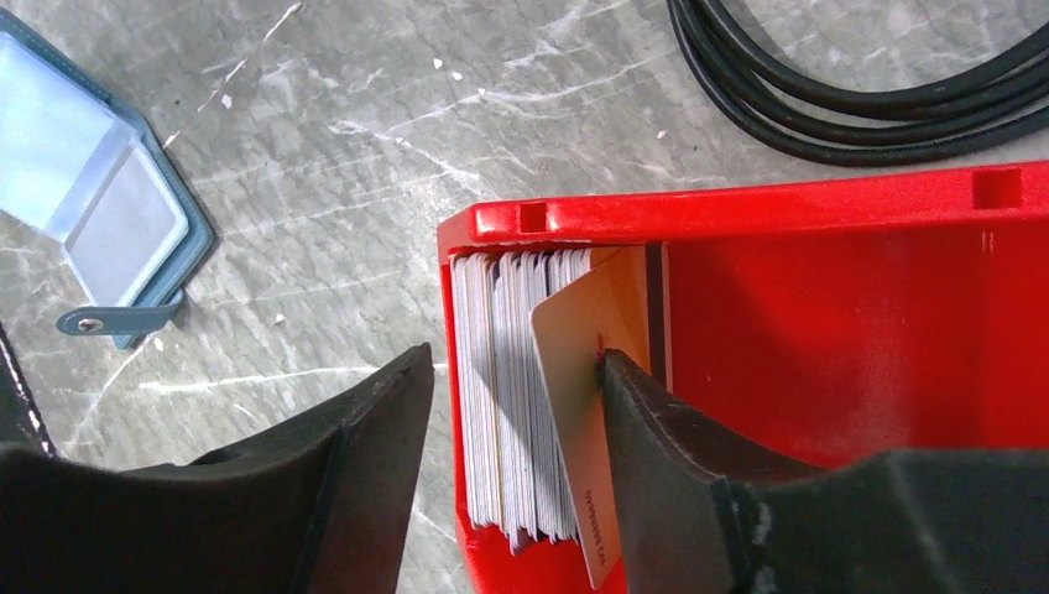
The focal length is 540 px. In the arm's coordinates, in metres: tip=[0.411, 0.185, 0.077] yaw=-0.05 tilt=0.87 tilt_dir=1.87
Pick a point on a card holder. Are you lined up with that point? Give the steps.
Card holder: pixel (93, 188)
Going straight down, the gripper lands at: (513, 361)
Error right in the image ~ -0.274 m
Error up in the image ~ 0.066 m
Image right, in the arm's axes = (cos(yaw), sin(yaw)) = (cos(-0.05), sin(-0.05)) = (0.999, -0.050)
Image up, in the arm's axes = (-sin(yaw), cos(yaw)) = (0.050, 0.999)
Move = error right * image right + error up * image up = -0.274 * (0.999, -0.050) + 0.066 * (0.050, 0.999) = (-0.270, 0.080) m
Target = tip + move = (0.411, 0.185) + (-0.270, 0.080) = (0.141, 0.265) m
Distance to move = sqrt((-0.270)**2 + 0.080**2) = 0.282 m
Lined up (within 0.02 m)? 0.282 >= 0.02, so no
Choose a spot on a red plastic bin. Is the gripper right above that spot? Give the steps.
Red plastic bin: pixel (857, 287)
Going straight down, the gripper lands at: (513, 361)
Error right in the image ~ 0.093 m
Error up in the image ~ 0.020 m
Image right, in the arm's axes = (cos(yaw), sin(yaw)) = (cos(-0.05), sin(-0.05)) = (0.999, -0.050)
Image up, in the arm's axes = (-sin(yaw), cos(yaw)) = (0.050, 0.999)
Move = error right * image right + error up * image up = 0.093 * (0.999, -0.050) + 0.020 * (0.050, 0.999) = (0.094, 0.015) m
Target = tip + move = (0.411, 0.185) + (0.094, 0.015) = (0.505, 0.200) m
Distance to move = sqrt(0.094**2 + 0.015**2) = 0.095 m
Lined up (within 0.02 m)? 0.095 >= 0.02, so no
